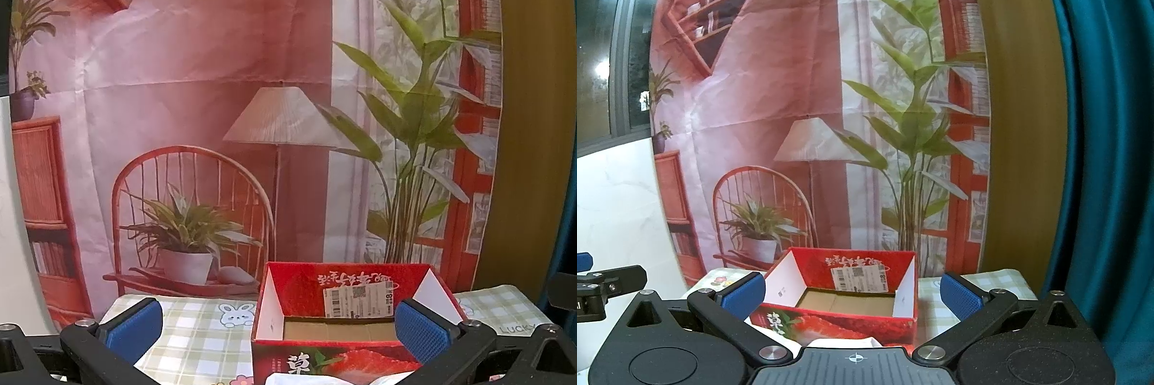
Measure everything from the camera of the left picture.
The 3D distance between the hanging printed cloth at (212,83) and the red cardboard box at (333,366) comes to 58.6 centimeters.
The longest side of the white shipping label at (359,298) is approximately 12.9 centimeters.
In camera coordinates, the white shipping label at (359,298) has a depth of 64.5 centimeters.
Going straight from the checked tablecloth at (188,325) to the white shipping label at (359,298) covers 32.8 centimeters.
